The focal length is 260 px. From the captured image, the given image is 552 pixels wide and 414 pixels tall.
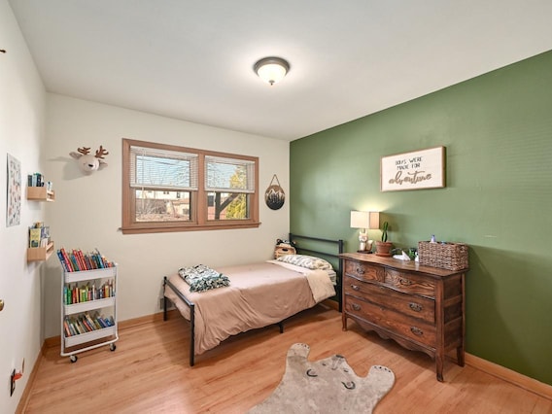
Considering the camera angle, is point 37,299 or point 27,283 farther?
point 37,299

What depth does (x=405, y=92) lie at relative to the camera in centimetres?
272

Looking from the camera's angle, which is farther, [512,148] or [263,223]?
[263,223]

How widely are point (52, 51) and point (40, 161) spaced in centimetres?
103

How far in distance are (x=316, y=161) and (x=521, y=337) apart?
115 inches

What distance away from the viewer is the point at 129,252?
298cm

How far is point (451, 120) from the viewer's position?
2.59 metres

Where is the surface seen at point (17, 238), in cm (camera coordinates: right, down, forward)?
(-172, 21, 161)

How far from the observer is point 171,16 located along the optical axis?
5.20 feet

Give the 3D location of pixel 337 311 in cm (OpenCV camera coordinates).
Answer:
(85, 146, 360)

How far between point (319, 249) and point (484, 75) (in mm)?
2713

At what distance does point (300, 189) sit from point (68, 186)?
3150 mm

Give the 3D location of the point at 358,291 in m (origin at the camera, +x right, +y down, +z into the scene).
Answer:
(0.90, 0.93, 2.87)

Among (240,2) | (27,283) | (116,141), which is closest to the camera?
(240,2)

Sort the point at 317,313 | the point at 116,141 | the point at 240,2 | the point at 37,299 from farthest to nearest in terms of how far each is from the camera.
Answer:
the point at 317,313
the point at 116,141
the point at 37,299
the point at 240,2

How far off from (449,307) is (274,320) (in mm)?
1672

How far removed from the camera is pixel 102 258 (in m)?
2.47

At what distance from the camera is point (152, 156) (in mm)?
3204

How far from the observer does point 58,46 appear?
72.4 inches

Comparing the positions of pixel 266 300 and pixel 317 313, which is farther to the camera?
pixel 317 313

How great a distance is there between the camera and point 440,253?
93.8 inches

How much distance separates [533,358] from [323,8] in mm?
3025

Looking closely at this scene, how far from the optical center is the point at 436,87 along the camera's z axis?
263 centimetres
